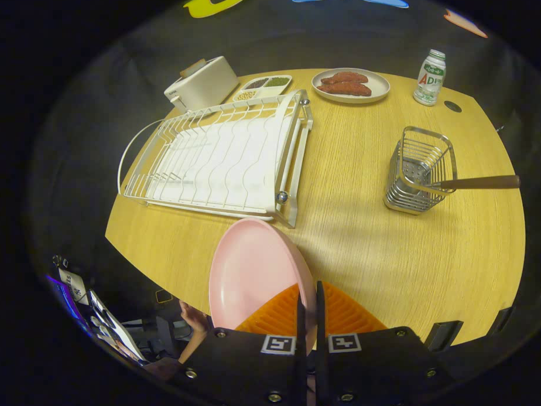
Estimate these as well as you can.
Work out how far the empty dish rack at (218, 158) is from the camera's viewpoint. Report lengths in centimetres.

Looks like 38.5 cm.

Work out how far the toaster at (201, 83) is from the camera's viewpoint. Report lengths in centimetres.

Looks like 38.9 cm.

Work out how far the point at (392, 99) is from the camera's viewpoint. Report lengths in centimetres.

Looks like 32.0 cm.

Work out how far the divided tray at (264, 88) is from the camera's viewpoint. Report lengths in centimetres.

Looks like 45.0 cm.

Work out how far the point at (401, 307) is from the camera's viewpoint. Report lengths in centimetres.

Looks like 17.6 cm.

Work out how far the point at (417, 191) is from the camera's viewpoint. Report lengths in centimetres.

Looks like 18.3 cm.

